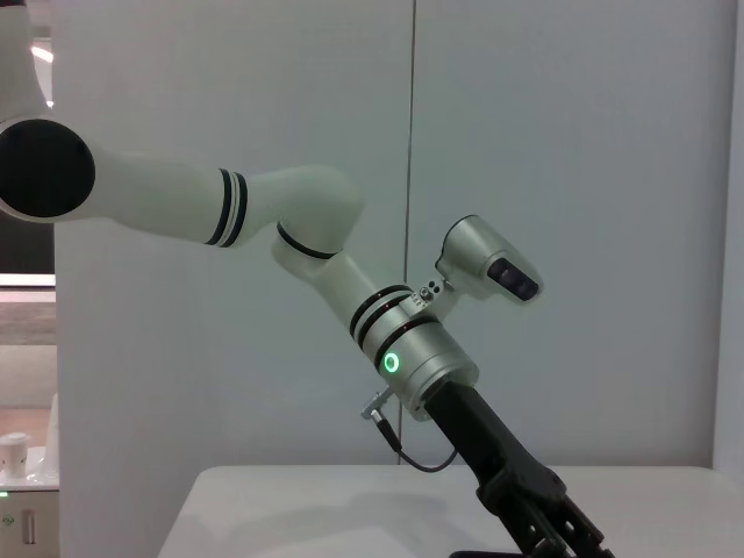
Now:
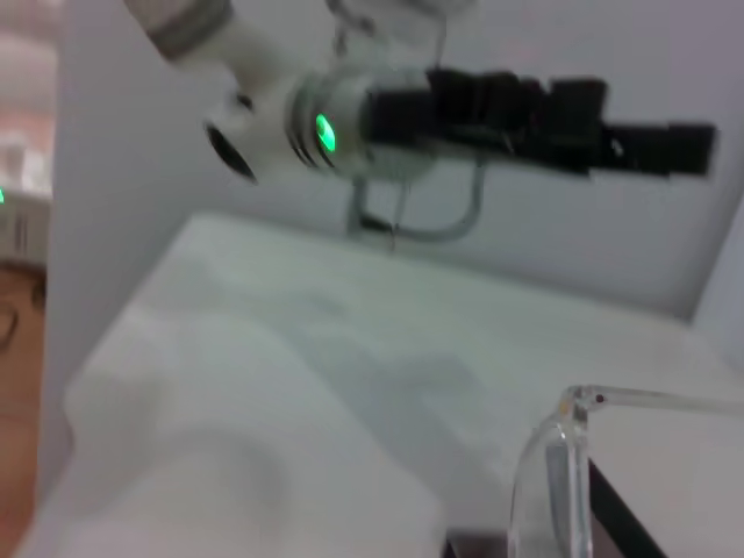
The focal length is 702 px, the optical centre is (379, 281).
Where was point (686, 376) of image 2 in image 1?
[728, 527]
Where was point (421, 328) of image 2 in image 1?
[448, 537]
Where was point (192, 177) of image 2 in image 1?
[194, 434]
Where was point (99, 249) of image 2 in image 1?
[110, 529]
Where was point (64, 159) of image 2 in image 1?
[68, 445]
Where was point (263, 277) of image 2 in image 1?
[278, 519]
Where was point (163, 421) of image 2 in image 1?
out of view
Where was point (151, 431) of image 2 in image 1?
out of view
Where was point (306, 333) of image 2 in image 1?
out of view
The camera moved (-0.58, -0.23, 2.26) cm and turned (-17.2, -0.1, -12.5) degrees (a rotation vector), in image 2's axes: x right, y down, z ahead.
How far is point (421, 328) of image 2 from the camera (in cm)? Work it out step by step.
In image 1: (448, 537)
Lens distortion: small
Corrected for the turn = (448, 537) rotated by (17.2, 0.1, 12.5) degrees = (414, 326)
Disparity in x = 414 - 421 = -7 px, too small to triangulate
Estimated depth ≈ 62.8 cm
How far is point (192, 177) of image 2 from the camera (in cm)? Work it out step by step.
In image 1: (194, 434)
Lens distortion: small
Corrected for the turn = (194, 434) rotated by (17.2, 0.1, 12.5) degrees = (192, 179)
Disparity in y = 179 - 177 = 2 px, too small to triangulate
Estimated depth ≈ 75.3 cm
